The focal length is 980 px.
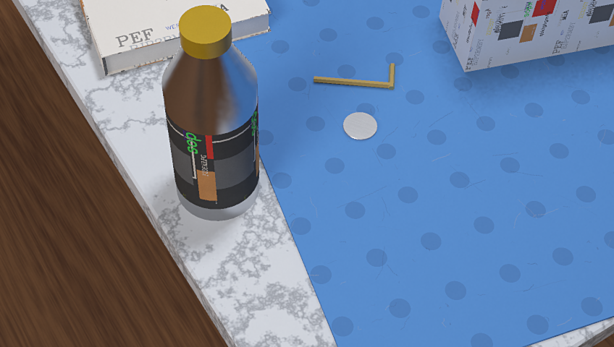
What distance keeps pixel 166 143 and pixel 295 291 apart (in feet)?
0.499

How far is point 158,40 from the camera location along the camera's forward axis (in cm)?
73.7

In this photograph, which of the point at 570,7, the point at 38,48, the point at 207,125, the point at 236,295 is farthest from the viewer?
the point at 38,48

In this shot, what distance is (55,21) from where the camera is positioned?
77.7 cm

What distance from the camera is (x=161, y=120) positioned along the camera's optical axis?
724 mm

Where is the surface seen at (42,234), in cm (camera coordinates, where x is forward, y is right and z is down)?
(137.0, -36.9, 8.5)

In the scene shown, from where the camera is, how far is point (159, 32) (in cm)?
74.1

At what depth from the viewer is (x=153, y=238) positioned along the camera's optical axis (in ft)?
4.499

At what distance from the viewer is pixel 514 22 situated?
0.721 meters

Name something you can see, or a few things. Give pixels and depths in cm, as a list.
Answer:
- hex key (361, 82): 74.1 cm
- coin (360, 126): 72.0 cm

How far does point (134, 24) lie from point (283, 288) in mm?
242

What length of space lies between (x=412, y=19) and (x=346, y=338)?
28.6 cm

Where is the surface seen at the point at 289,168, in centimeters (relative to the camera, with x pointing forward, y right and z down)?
(70.0, -1.3, -0.4)

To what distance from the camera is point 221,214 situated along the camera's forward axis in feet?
2.195

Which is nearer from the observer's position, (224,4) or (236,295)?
(236,295)

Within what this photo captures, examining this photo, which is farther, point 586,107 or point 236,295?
point 586,107

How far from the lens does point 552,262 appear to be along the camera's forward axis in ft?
2.170

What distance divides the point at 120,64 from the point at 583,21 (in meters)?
0.351
